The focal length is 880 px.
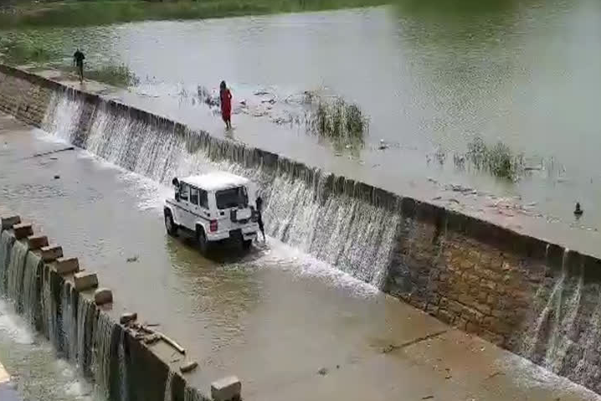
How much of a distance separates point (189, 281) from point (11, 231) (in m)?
3.33

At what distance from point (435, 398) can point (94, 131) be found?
13574 mm

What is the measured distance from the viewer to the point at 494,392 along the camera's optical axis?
8.93 metres

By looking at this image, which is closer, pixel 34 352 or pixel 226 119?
pixel 34 352

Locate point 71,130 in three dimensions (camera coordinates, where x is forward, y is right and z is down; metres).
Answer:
(21.47, -5.56, -1.71)

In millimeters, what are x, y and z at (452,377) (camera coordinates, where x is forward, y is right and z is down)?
(9283, 1600, 1860)

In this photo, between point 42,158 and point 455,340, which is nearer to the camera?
point 455,340

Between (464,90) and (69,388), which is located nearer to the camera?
(69,388)

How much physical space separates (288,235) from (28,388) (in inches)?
173

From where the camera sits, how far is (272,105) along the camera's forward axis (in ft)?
69.0

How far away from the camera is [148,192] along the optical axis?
1678 centimetres

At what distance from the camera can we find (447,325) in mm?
10425

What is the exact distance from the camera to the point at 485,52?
26.2 metres

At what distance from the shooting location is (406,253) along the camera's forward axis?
11.2 m

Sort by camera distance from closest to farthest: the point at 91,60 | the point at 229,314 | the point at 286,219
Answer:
1. the point at 229,314
2. the point at 286,219
3. the point at 91,60

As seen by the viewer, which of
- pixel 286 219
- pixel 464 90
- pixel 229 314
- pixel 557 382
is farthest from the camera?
pixel 464 90

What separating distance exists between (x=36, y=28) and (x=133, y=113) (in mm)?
22533

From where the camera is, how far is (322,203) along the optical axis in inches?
513

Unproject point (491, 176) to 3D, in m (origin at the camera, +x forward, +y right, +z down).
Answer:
(14.49, 3.14, -0.40)

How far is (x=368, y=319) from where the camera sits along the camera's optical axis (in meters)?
10.7

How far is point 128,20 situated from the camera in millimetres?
40816

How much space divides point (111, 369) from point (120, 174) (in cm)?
814

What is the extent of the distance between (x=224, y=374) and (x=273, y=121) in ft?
31.2
